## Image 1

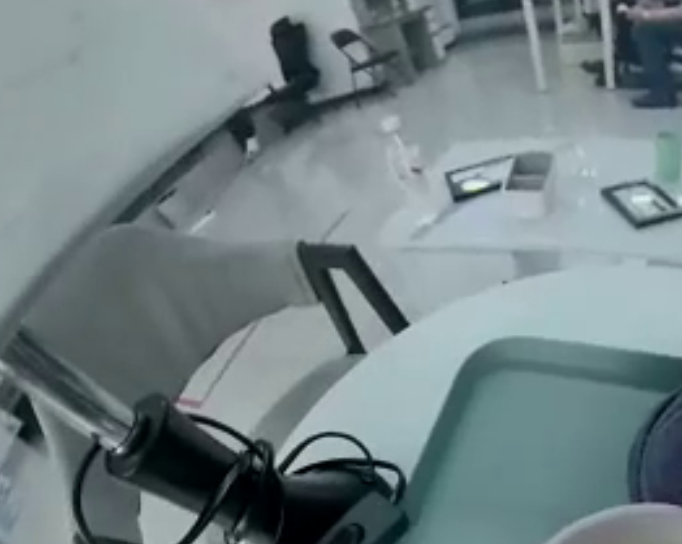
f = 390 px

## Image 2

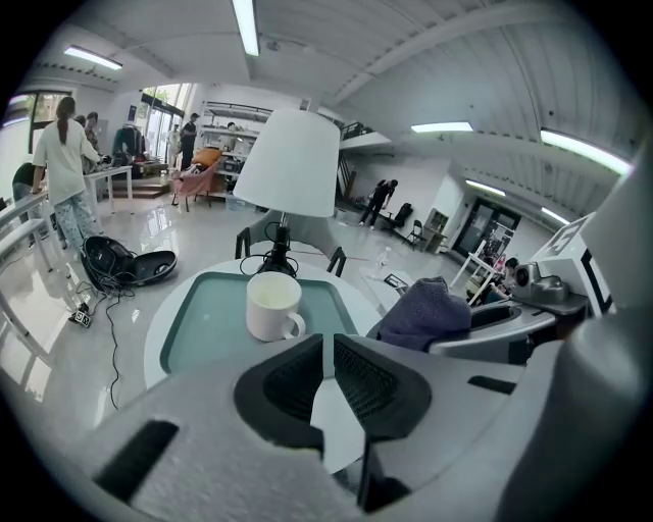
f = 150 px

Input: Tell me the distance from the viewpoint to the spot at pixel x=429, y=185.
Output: I'd say 374.8 cm.
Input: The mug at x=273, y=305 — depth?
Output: Its depth is about 20.4 cm.
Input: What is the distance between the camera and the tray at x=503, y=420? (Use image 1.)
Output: Approximately 20.2 cm.
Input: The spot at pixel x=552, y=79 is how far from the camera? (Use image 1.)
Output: About 307.4 cm from the camera.
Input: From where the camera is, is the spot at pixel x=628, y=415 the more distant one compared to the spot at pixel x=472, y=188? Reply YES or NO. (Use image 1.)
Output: NO
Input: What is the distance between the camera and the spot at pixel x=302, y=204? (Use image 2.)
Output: The spot at pixel x=302, y=204 sits about 23.6 cm away.
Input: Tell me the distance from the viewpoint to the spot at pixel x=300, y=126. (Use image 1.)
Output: Roughly 456.0 cm from the viewpoint.
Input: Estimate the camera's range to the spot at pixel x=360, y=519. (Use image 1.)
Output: 16.1 cm, roughly.
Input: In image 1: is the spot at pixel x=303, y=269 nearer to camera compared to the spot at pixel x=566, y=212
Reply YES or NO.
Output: YES
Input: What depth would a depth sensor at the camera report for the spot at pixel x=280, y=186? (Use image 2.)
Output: About 21.7 cm from the camera.
